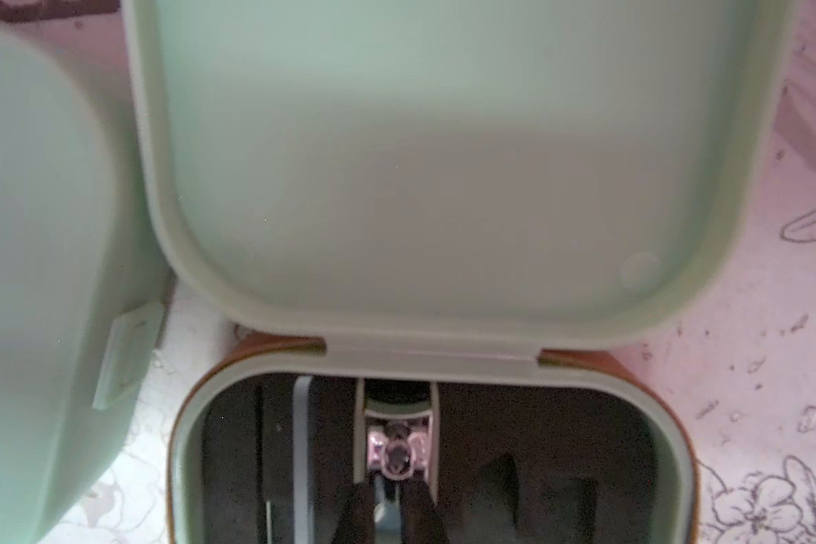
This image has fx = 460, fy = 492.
Switching this landscape shot to portrait by rotating it 90 degrees to the right, is the nail clipper at [397, 447] above or below the black foam insert at [521, 522]?
Answer:
Above.
Which way does the black foam insert at [521, 522] slide in the picture if it's pulled away from the nail clipper at [397, 447], left or right?
Answer:
Right.
